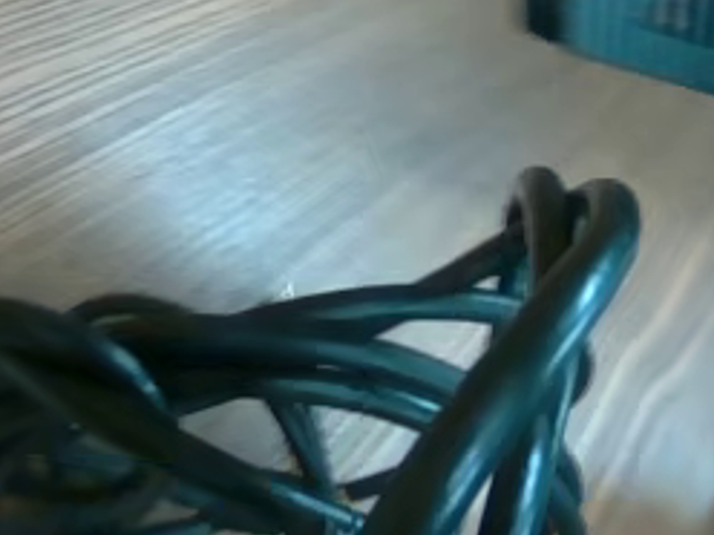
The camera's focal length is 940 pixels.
distance camera to pixel (300, 251): 32.3 centimeters.
straight-line distance pixel (427, 125) to pixel (35, 145): 17.9 centimeters.
nearer of pixel (35, 145) and pixel (427, 125): Pixel (35, 145).
